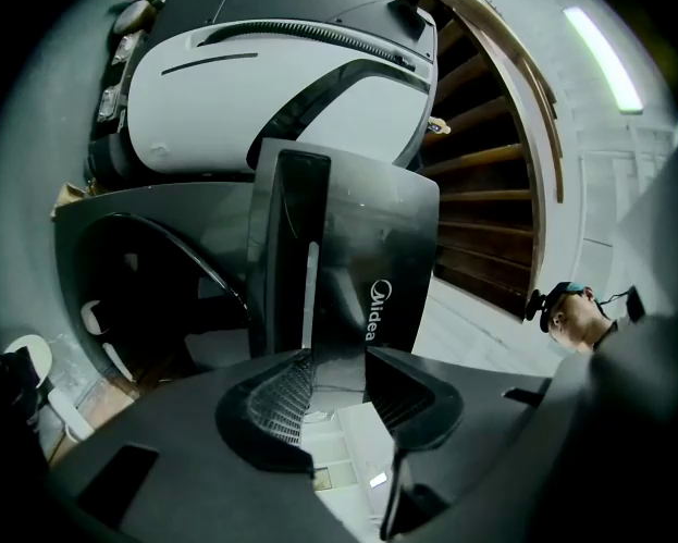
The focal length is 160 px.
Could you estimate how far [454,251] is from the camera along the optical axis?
1.660 meters

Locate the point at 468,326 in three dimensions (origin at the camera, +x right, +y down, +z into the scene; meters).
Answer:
(1.341, 0.578, 1.402)

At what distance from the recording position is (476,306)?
133.6 centimetres

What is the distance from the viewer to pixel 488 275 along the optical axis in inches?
48.94

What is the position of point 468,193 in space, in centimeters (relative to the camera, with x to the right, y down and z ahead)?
(101.9, -61.6, 102.4)

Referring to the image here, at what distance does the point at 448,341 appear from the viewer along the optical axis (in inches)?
74.03

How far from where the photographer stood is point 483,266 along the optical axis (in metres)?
1.294

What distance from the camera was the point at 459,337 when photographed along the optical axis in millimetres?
1726

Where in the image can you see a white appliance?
(297, 91)

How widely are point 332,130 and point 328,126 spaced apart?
0.50 inches

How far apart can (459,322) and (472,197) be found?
50.04 inches

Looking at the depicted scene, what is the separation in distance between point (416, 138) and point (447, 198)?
1294mm

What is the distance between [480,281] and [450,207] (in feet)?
2.791

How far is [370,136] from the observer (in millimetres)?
334

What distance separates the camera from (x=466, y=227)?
4.416 feet
